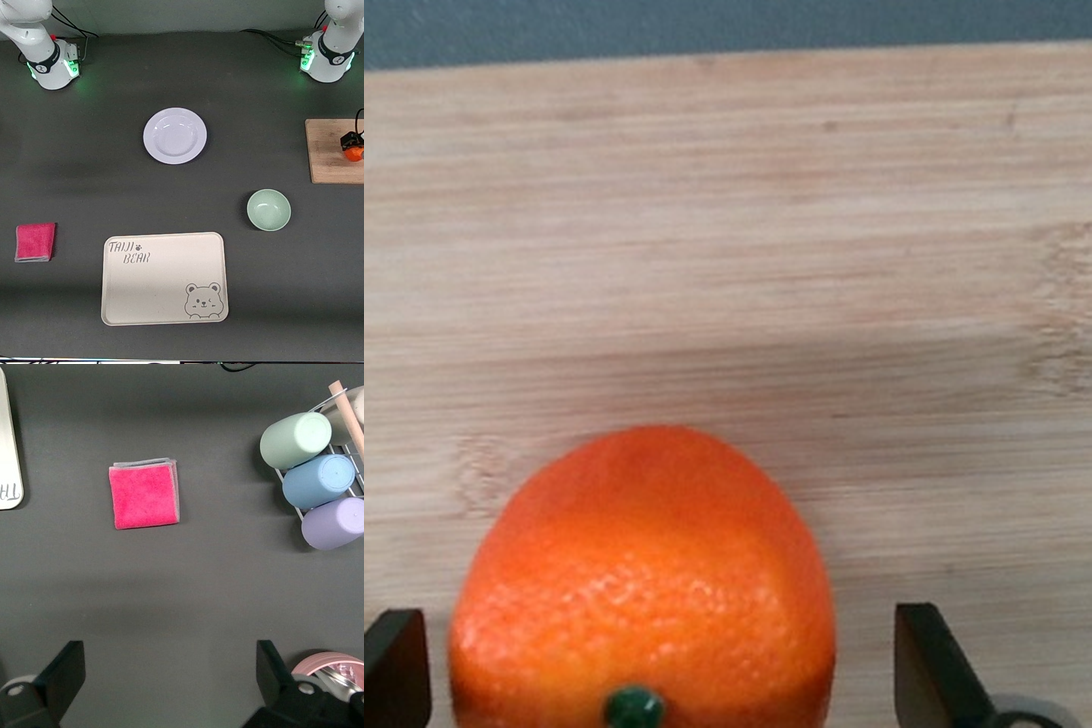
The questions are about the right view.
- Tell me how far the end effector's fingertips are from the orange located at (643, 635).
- 0.048 metres
